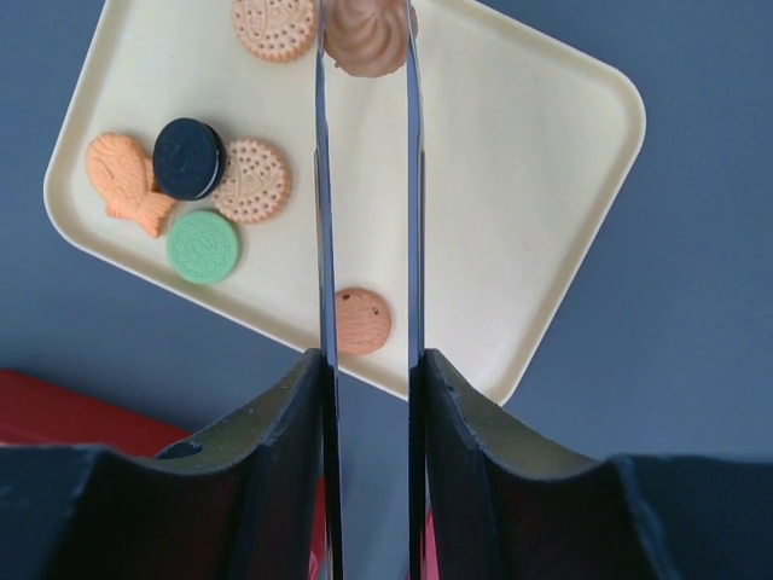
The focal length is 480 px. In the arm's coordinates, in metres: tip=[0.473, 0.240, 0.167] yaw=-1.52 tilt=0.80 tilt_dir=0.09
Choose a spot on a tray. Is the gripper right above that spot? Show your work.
Tray: at (521, 180)
Going straight down, the gripper lands at: (386, 311)
Error right in the image ≈ 0.079 m
Error up in the image ≈ 0.077 m
Image right, in the arm's axes = (cos(yaw), sin(yaw)) = (cos(-1.52), sin(-1.52)) = (0.051, -0.999)
Image up, in the arm's axes = (-sin(yaw), cos(yaw)) = (0.999, 0.051)
Move = error right × image right + error up × image up = 0.079 × (0.051, -0.999) + 0.077 × (0.999, 0.051) = (0.081, -0.075) m
Target = tip + move = (0.473, 0.240) + (0.081, -0.075) = (0.554, 0.165) m
Distance to move = √(0.081² + (-0.075)²) = 0.110 m
Lined up (within 0.02 m)? 0.110 ≥ 0.02, so no
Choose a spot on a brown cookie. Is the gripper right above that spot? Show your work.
Brown cookie: at (368, 42)
Going straight down, the gripper lands at: (386, 311)
Error right in the image ≈ -0.004 m
Error up in the image ≈ 0.108 m
Image right, in the arm's axes = (cos(yaw), sin(yaw)) = (cos(-1.52), sin(-1.52)) = (0.051, -0.999)
Image up, in the arm's axes = (-sin(yaw), cos(yaw)) = (0.999, 0.051)
Move = error right × image right + error up × image up = -0.004 × (0.051, -0.999) + 0.108 × (0.999, 0.051) = (0.108, 0.010) m
Target = tip + move = (0.473, 0.240) + (0.108, 0.010) = (0.581, 0.250) m
Distance to move = √(0.108² + 0.010²) = 0.108 m
Lined up (within 0.02 m)? 0.108 ≥ 0.02, so no
